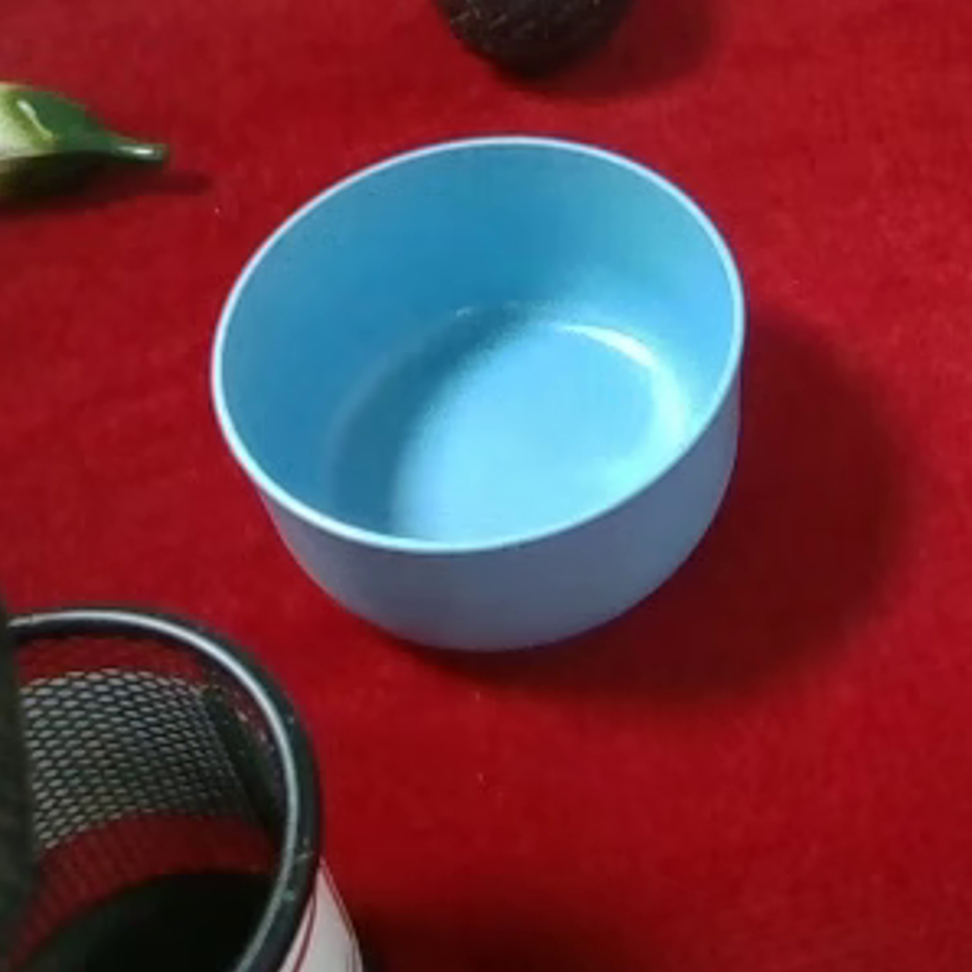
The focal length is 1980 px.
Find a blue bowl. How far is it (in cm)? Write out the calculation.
Location: (474, 360)
Endpoints: (477, 141), (477, 647)
Size in the image = 647 - 141 = 506 px
True size ≈ 11.6 cm
Distance = focal length × true size / size in the image = 1980 × 11.6 / 506 = 45.4 cm
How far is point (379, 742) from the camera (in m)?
0.416
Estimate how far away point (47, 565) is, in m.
0.451
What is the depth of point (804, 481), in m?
0.456
